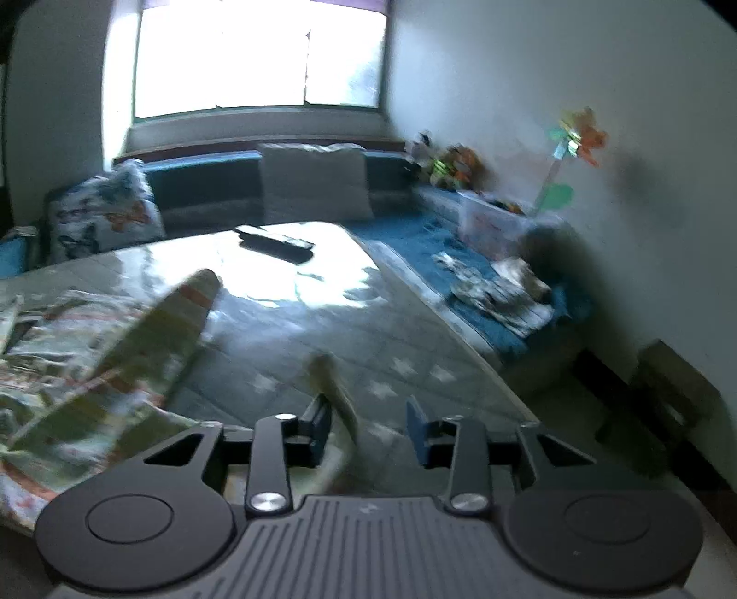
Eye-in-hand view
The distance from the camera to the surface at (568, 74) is 101.3 cm.
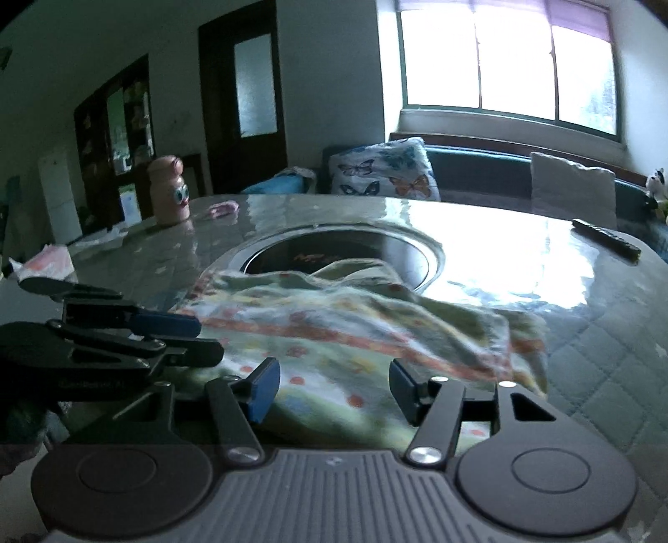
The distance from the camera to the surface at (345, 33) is 160.5 cm.
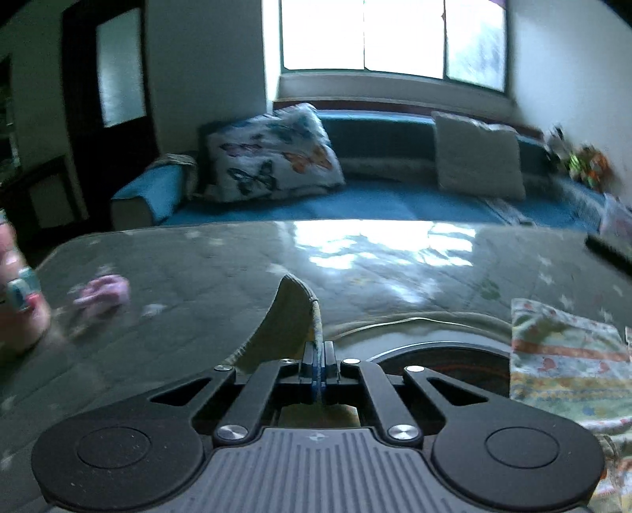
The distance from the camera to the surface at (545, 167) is 144.8 cm.
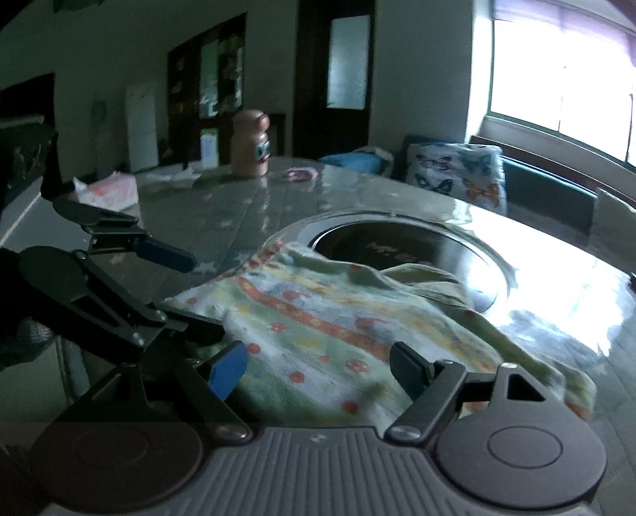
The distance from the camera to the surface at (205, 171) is 66.4 cm.
